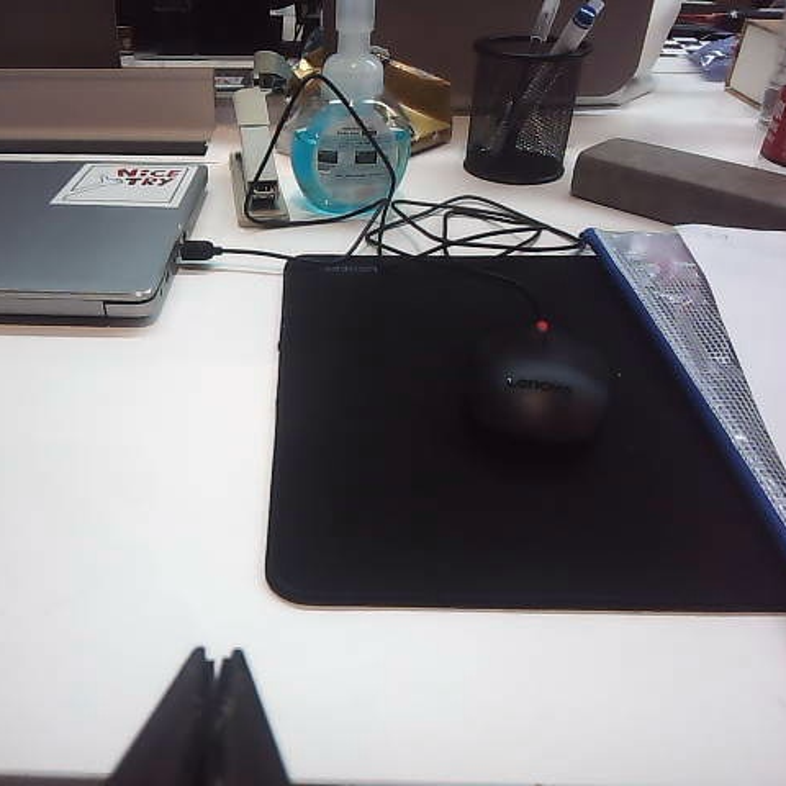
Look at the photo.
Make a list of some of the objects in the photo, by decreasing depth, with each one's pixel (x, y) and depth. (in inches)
1. blue snack packet: [714, 59]; 38.2 in
2. black mesh pen holder: [523, 99]; 23.5 in
3. pen: [577, 28]; 22.3 in
4. white paper: [112, 184]; 22.1 in
5. blue liquid bottle: [336, 166]; 21.4 in
6. black computer mouse: [541, 383]; 12.7 in

